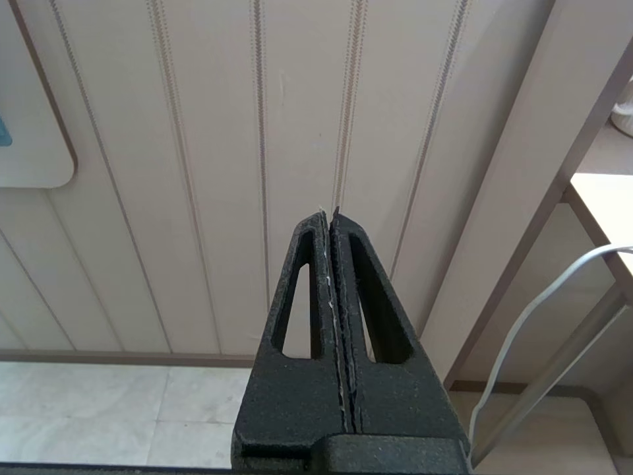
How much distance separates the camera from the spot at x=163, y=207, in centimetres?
Approximately 72.9 cm.
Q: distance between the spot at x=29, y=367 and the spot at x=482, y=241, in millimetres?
Approximately 1144 mm.
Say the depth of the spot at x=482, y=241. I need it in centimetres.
Approximately 66.0 cm.
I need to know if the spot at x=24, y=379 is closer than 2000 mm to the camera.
Yes.
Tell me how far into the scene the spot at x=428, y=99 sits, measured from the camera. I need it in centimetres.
Approximately 60.1 cm.
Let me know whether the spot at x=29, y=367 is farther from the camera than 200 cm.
No.
